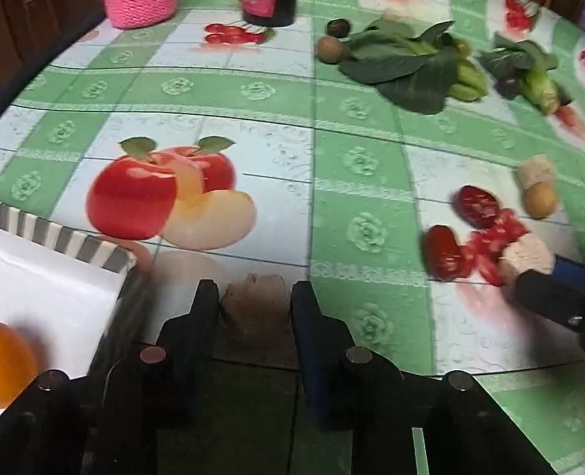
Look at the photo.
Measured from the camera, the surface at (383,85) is 233 millimetres away.
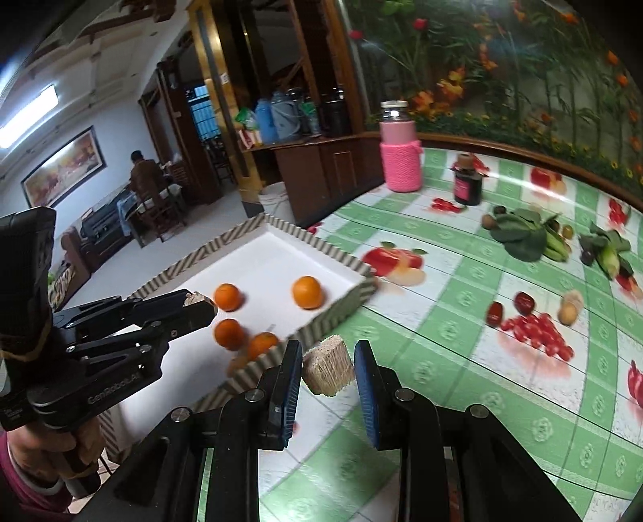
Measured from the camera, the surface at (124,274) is 2304 millimetres away.
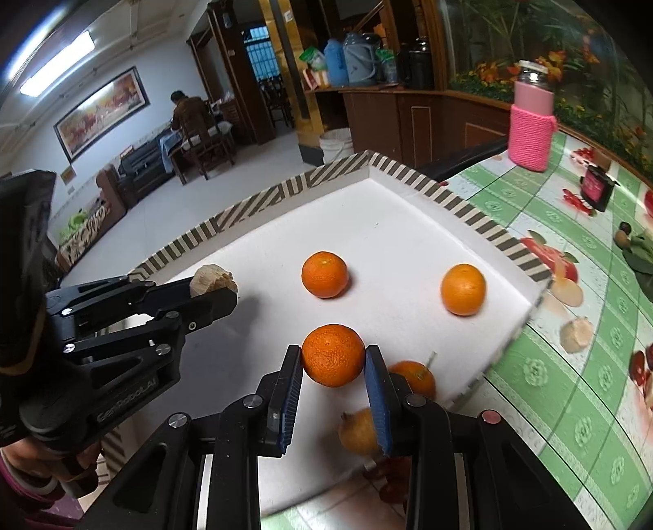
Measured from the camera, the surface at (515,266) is 154 millimetres away.
